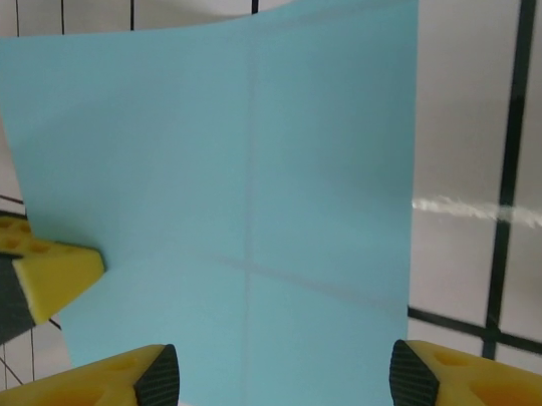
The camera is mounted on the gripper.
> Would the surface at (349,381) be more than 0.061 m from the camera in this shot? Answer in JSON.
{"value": true}
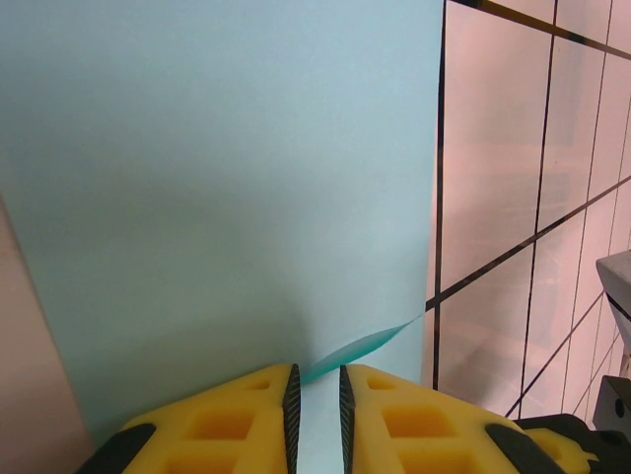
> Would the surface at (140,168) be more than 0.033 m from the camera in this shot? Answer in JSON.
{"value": true}
